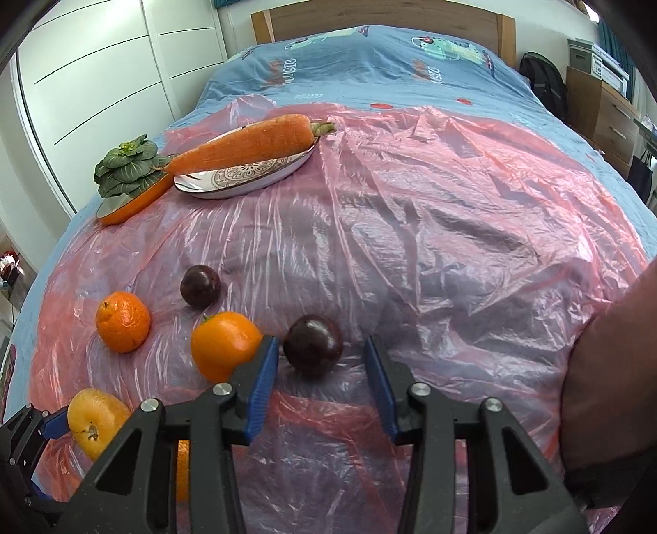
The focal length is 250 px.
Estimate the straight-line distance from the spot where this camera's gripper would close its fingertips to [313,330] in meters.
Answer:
0.025

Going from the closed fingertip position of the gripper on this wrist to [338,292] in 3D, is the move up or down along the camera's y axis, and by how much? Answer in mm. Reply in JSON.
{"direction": "up", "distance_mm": 28}

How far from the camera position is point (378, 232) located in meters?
0.152

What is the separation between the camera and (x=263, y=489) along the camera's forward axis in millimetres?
83

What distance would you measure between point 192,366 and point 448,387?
0.136m

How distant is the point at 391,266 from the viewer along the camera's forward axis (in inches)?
5.27

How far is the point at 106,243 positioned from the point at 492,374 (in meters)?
0.378

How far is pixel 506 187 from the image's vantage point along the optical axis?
169 mm

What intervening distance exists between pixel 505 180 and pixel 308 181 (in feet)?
0.610

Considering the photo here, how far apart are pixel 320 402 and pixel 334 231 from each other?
10.3 cm

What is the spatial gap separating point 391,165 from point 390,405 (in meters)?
0.201

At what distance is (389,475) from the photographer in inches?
3.14

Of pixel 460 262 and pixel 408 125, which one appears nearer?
pixel 460 262

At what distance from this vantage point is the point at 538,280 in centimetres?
10.9

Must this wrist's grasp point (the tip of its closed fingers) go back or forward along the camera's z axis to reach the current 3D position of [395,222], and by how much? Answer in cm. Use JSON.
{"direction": "forward", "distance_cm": 2.5}

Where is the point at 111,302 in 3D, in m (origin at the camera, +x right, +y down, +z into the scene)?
(-0.145, 0.018, 0.130)

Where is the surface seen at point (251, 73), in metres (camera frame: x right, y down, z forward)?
(-0.275, -0.795, 0.728)

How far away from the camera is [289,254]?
15.9cm

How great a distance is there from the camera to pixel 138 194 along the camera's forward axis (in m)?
0.274

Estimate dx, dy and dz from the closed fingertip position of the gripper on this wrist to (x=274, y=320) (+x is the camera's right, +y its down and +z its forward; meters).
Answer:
(-0.026, -0.012, 0.004)

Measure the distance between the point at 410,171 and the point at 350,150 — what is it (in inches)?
2.93

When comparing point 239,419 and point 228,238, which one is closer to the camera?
point 239,419

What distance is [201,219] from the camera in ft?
0.692

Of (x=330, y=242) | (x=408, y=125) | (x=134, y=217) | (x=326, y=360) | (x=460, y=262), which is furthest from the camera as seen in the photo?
(x=408, y=125)

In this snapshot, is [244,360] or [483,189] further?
[483,189]

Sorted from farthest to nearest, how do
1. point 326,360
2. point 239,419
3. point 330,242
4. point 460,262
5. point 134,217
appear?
1. point 134,217
2. point 330,242
3. point 460,262
4. point 326,360
5. point 239,419

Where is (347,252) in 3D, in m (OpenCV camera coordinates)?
(0.015, -0.014, 0.148)
